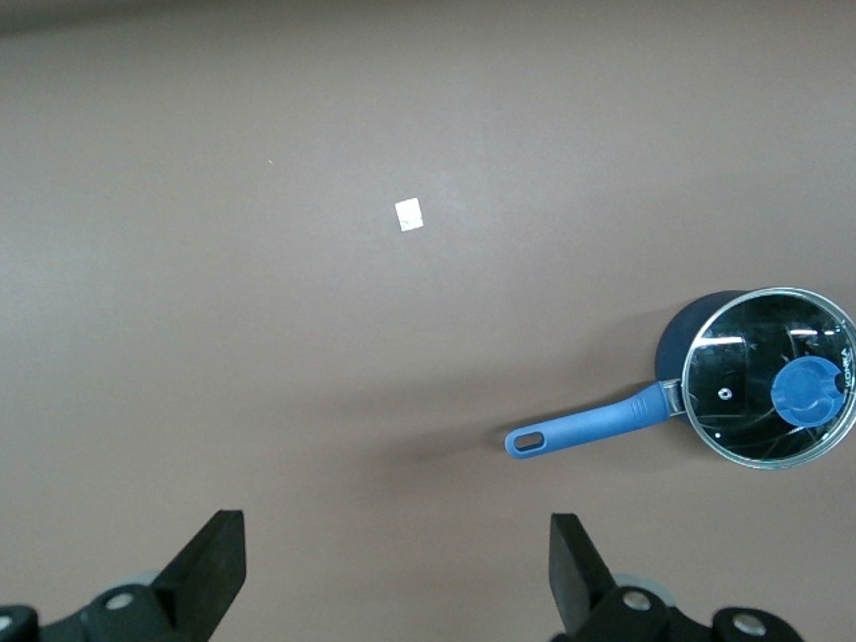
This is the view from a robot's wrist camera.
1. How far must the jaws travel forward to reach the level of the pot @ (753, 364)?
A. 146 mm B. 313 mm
B.
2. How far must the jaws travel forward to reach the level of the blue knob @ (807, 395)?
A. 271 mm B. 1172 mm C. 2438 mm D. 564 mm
A.
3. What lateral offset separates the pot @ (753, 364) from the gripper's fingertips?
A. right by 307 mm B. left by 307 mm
A.
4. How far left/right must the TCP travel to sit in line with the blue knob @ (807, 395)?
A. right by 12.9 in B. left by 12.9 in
A.
